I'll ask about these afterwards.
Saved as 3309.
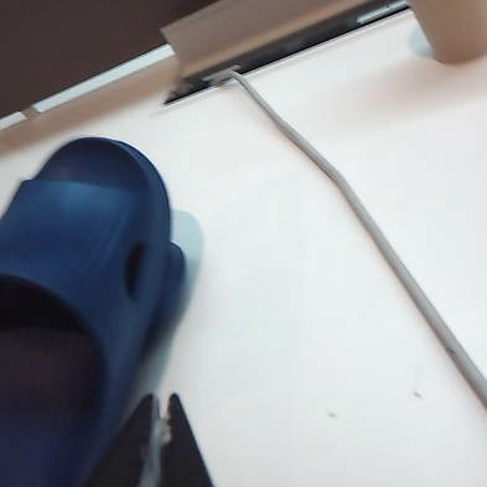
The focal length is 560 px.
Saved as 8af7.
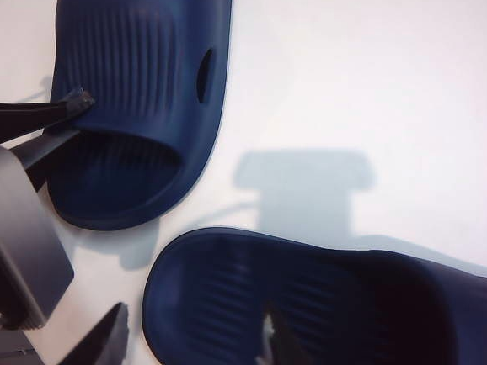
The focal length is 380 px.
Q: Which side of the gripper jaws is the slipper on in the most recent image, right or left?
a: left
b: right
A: a
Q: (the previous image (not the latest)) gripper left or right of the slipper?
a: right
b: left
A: a
